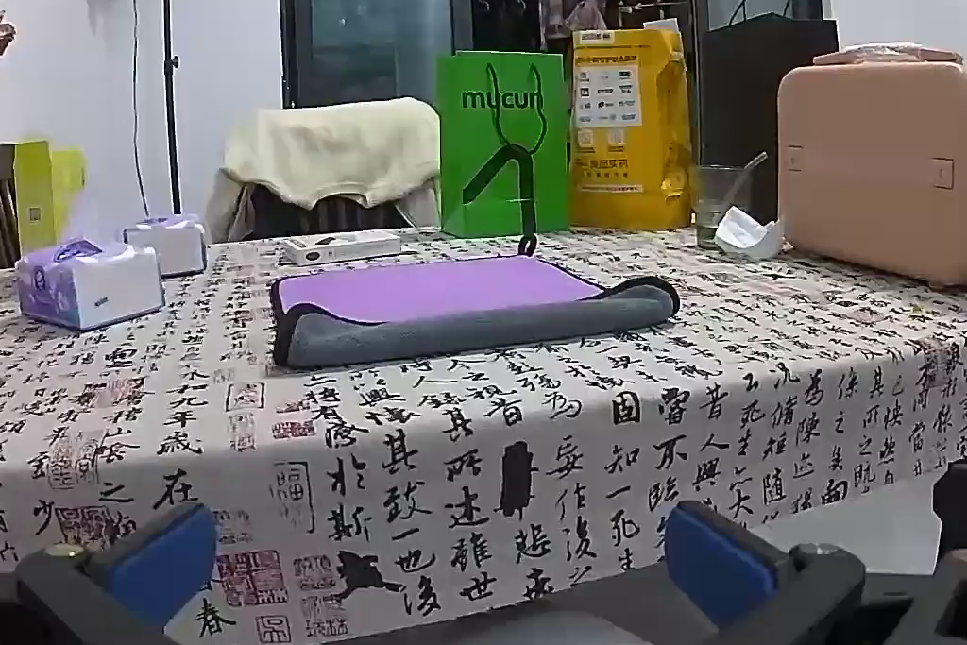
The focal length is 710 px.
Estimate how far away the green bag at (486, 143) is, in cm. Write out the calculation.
True size ≈ 19.1 cm
Edges: (441, 145), (567, 140)
Apparent size = sqrt((567 - 441)^2 + (145 - 140)^2) = 126 px
Distance from the camera = focal length * true size / apparent size = 710 * 19.1 / 126 = 107.6 cm
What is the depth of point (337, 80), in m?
2.463
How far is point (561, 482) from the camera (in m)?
0.392
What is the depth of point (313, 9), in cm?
236.5
